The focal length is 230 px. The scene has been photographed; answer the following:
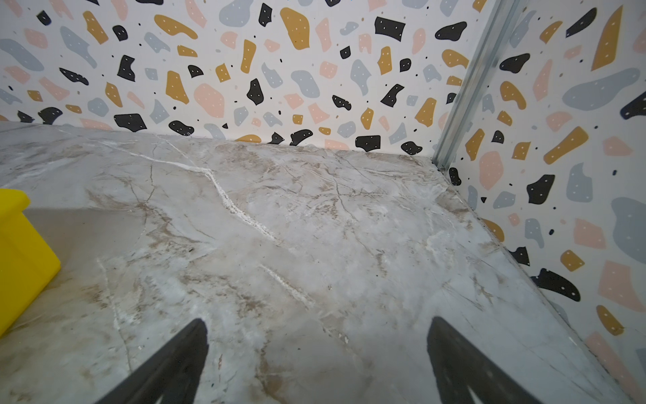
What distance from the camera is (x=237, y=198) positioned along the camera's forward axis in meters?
0.312

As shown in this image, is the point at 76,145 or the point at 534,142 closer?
the point at 534,142

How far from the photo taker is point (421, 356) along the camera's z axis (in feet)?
0.597

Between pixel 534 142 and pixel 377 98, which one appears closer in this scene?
pixel 534 142

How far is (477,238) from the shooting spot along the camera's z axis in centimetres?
29.4

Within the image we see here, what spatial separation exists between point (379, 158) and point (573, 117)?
255 mm

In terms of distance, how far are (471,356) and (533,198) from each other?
1.180 feet

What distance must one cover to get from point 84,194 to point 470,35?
0.626 meters

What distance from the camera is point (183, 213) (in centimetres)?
28.0

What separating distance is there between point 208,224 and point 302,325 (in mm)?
158

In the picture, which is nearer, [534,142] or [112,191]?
[112,191]

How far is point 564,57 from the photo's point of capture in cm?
29.3

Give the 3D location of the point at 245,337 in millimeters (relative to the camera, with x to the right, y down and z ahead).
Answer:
(-58, 103, 181)

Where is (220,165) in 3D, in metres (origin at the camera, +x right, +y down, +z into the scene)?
(-0.158, -0.052, 0.371)

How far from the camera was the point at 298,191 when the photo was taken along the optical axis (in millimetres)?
337

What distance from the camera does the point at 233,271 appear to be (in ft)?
0.739

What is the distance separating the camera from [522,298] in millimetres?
233
